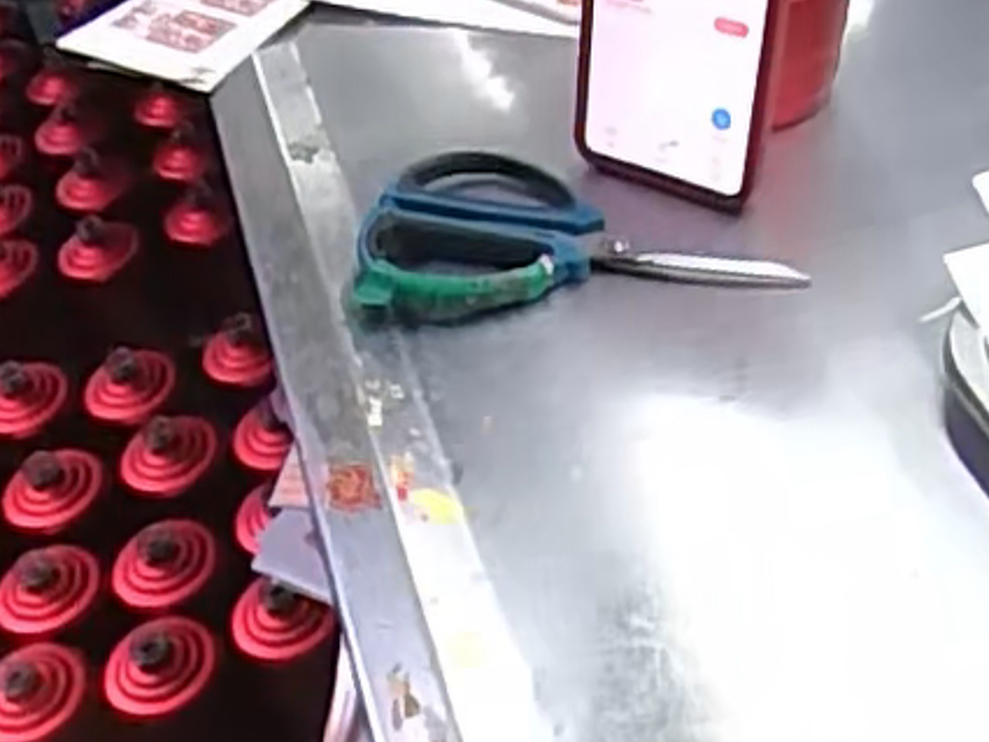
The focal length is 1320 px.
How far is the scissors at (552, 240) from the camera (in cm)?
50.1
